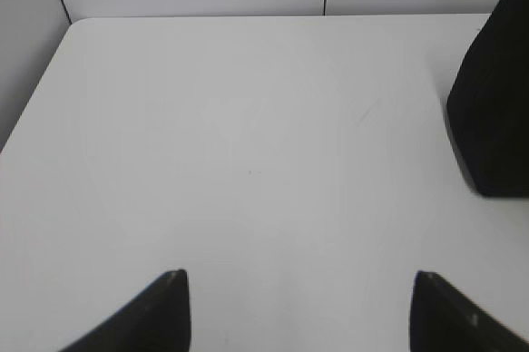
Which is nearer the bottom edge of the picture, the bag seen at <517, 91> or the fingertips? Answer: The fingertips.
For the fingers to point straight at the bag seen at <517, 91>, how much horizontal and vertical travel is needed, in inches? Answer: Right: 7.2 inches / up: 0.5 inches.
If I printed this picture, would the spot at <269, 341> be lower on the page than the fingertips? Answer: Yes.
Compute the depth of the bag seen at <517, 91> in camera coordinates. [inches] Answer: Roughly 14.7 inches.
